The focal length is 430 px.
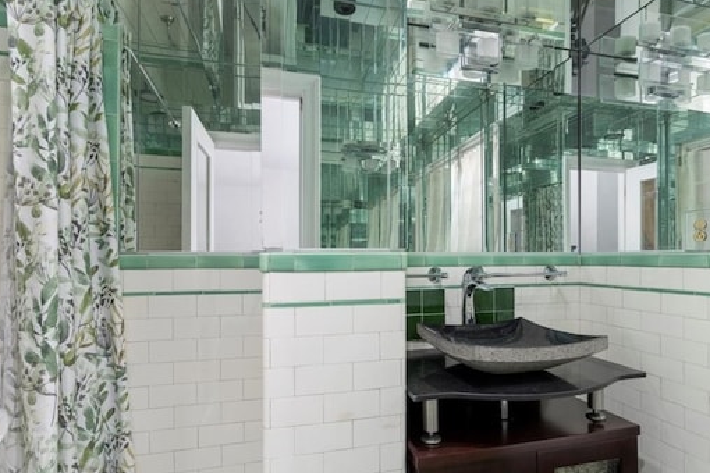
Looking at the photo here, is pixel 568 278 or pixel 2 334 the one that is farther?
pixel 568 278

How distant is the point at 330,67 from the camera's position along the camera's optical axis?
1.40 m

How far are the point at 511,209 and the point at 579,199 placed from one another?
352mm

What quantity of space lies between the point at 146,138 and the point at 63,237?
52cm

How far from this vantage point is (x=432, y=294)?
176cm

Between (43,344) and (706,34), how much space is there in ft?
8.69

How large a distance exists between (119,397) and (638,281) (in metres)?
2.02

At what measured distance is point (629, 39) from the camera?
6.48ft

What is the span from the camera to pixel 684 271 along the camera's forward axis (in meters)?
1.48

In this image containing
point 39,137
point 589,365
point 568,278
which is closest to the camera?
point 39,137

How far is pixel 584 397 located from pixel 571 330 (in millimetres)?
314

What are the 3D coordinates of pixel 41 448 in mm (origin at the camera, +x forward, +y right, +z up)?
(1273, -932, -633)

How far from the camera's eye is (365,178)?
1397 millimetres

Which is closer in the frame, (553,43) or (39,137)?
(39,137)

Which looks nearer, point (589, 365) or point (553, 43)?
point (589, 365)

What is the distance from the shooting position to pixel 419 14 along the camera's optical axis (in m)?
1.90

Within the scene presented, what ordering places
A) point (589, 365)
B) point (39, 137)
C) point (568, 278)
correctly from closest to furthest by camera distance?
point (39, 137), point (589, 365), point (568, 278)

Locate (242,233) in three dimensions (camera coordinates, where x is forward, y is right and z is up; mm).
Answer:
(1728, -445, 11)

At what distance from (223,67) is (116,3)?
46 cm

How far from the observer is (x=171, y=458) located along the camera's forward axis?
5.25 feet

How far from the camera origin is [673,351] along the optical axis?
1503 mm

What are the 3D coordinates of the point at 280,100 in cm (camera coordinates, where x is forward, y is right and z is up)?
(134, -23, 41)

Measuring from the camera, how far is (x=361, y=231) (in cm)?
134
